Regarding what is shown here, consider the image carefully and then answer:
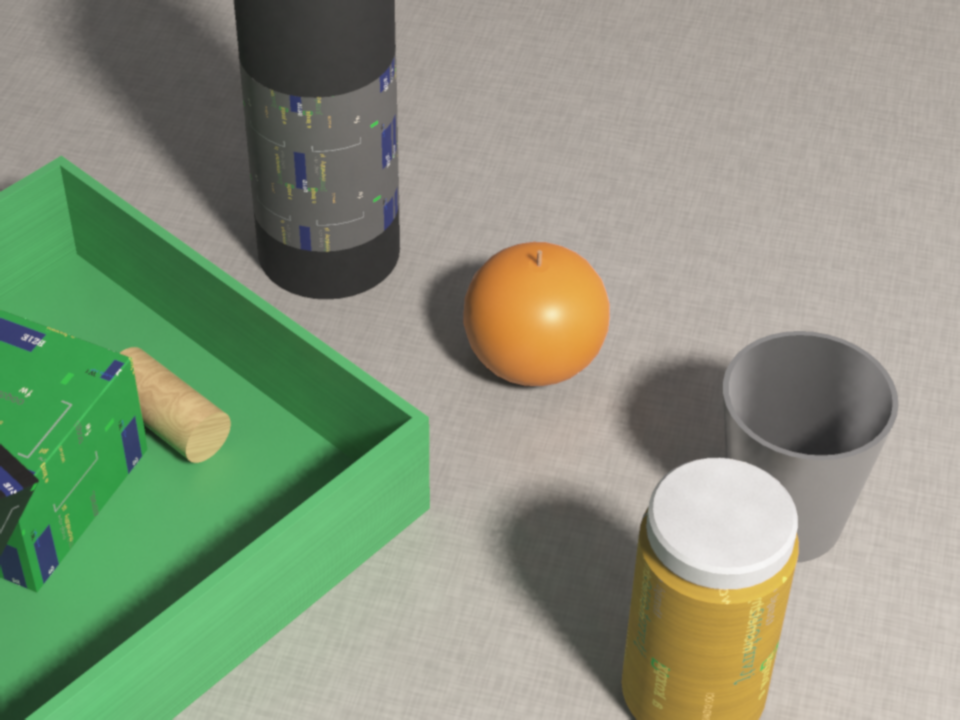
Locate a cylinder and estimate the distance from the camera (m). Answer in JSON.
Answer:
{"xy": [177, 410], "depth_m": 1.053}

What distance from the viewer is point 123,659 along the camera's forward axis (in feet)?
2.934

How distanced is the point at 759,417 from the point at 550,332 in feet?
0.405

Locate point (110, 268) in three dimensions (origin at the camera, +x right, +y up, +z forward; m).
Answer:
(-0.222, 0.055, 1.159)

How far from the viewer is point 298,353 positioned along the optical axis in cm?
104.8

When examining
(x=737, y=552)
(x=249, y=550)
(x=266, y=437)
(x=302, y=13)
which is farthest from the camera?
(x=266, y=437)

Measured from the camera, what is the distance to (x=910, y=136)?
1274 millimetres

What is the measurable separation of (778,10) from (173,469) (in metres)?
0.576

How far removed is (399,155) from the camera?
125.4cm

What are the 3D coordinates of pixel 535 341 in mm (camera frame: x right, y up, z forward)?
(31, 10, 1064)

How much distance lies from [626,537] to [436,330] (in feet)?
0.613

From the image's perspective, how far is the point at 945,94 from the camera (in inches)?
51.38

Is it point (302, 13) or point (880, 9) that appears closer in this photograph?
point (302, 13)

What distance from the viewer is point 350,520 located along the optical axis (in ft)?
3.251

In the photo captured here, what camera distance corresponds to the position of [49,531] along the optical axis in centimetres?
99.6

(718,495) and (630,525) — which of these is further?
(630,525)

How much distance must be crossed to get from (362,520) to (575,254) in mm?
205

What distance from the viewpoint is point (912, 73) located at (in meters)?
1.320
